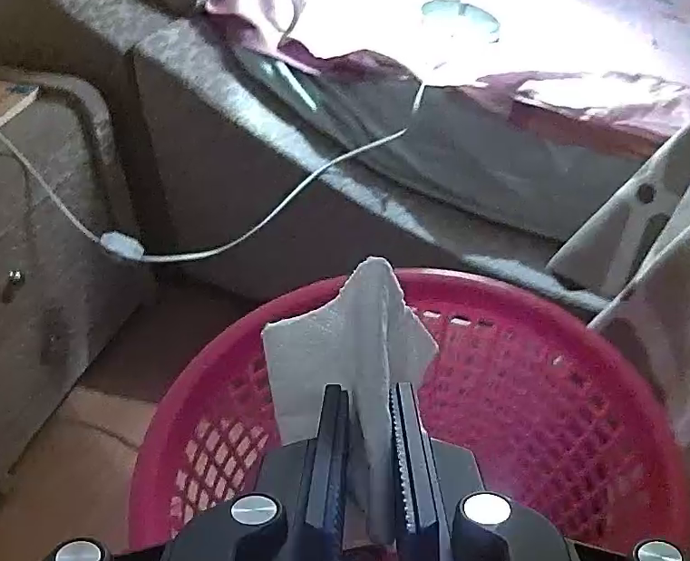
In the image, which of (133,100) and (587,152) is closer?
(587,152)

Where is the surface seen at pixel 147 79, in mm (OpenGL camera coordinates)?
(-259, 260, -665)

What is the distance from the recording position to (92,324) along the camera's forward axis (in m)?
0.796

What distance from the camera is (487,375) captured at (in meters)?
0.266

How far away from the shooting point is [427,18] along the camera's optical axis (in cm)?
69.5

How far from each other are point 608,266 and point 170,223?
63.9 centimetres

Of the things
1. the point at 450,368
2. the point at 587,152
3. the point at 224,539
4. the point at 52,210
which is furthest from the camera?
the point at 52,210

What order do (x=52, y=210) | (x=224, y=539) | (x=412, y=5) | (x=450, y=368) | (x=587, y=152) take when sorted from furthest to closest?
(x=412, y=5), (x=52, y=210), (x=587, y=152), (x=450, y=368), (x=224, y=539)

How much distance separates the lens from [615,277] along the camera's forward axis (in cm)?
42.8

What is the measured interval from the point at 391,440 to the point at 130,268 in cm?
81.2

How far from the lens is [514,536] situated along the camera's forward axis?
0.071 m

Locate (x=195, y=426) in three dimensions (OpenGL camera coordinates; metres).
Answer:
(-0.060, -0.059, -0.215)

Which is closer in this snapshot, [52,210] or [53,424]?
[52,210]

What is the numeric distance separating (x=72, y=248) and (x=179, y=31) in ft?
1.076

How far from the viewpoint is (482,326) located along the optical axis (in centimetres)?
25.5

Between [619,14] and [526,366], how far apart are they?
0.782 metres

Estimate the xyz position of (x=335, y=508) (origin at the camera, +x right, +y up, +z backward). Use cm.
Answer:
(-0.2, -3.6, -8.4)

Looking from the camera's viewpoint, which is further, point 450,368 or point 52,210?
point 52,210

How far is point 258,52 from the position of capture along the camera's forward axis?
0.671 metres

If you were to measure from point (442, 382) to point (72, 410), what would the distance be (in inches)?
28.09

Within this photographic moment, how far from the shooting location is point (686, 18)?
792 millimetres

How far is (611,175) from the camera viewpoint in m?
0.591

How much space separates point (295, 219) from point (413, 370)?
597 mm
